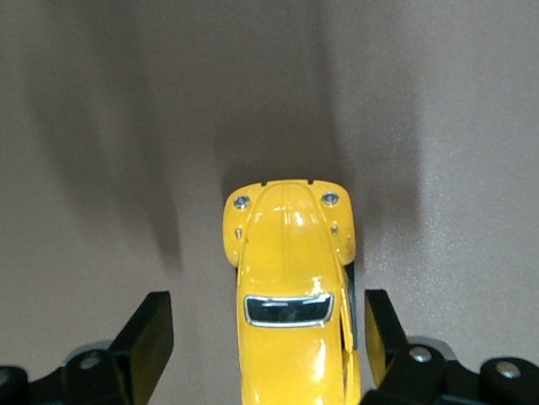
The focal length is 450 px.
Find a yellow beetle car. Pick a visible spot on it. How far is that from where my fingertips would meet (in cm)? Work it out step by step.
Where the fingertips would meet: pixel (268, 305), depth ~ 16.4 cm
Yellow beetle car: pixel (289, 228), depth ~ 14.0 cm
Ahead = object depth - fingertip depth = 14.0 - 16.4 = -2.4 cm
Right of the fingertips ~ 0.8 cm
Down from the fingertips ~ -3.3 cm
Straight-line distance = sqrt(ahead**2 + right**2 + down**2) = sqrt((-2.4)**2 + 0.8**2 + (-3.3)**2) = 4.2 cm
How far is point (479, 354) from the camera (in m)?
0.178
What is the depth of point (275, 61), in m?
0.163
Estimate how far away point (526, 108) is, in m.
0.160
